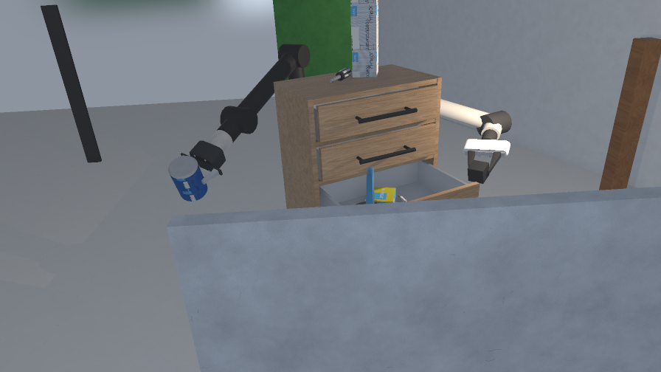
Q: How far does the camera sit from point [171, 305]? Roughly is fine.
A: 2.2 m.
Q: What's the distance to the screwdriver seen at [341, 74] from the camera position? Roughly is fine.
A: 1.2 m.
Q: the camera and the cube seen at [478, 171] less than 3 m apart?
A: Yep.
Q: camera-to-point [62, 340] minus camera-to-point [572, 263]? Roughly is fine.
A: 1.6 m.
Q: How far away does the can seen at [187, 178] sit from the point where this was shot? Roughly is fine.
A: 1.1 m.
